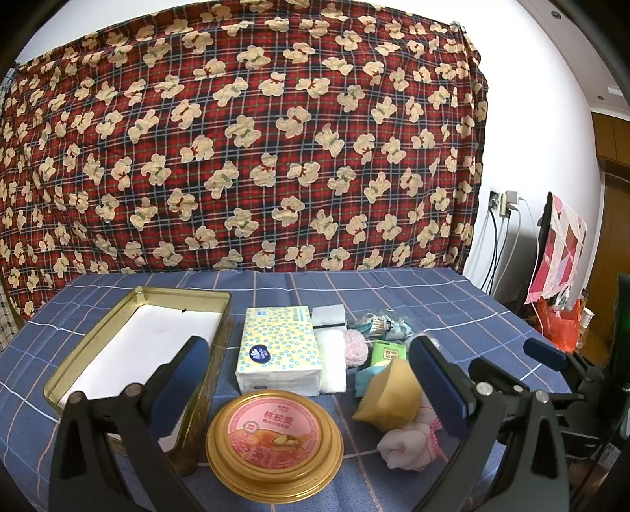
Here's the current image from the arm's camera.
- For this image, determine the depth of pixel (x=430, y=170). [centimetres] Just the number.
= 57.2
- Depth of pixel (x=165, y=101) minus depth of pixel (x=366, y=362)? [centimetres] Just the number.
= 5.7
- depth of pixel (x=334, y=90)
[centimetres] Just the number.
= 43.1
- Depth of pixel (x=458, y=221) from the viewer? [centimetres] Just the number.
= 65.4
